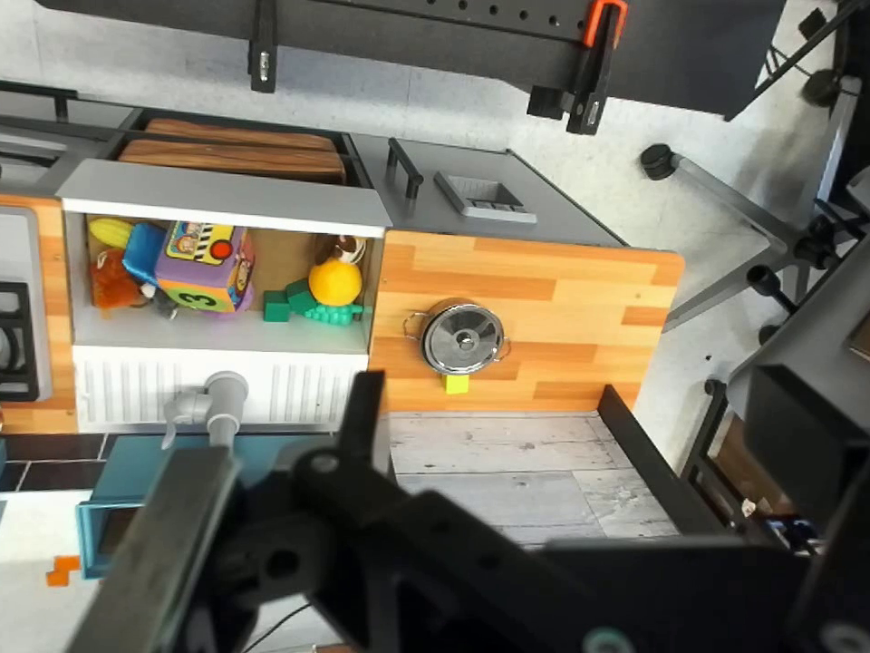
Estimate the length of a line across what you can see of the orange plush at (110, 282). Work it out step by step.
Actual span ~ 6.4 cm
Endpoints: (97, 254), (121, 307)
Span in the image = sqrt((121 - 97)**2 + (307 - 254)**2) = 58 px
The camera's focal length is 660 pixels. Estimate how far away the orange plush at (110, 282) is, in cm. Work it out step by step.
Depth = focal length * actual span / span in the image = 660 * 6.4 / 58 = 72.8 cm
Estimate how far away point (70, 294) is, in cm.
68.4
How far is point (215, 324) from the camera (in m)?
0.78
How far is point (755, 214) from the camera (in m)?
1.39
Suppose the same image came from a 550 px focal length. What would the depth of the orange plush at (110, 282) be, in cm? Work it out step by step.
Depth = focal length * actual span / span in the image = 550 * 6.4 / 58 = 60.7 cm
